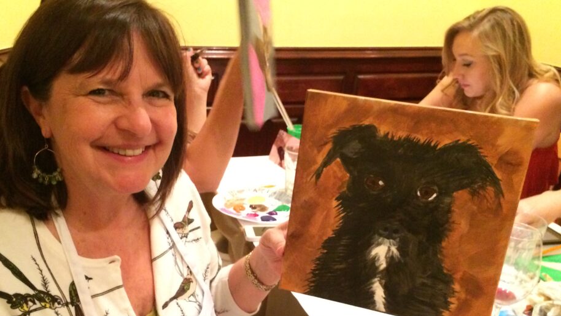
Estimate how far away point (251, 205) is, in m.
1.513
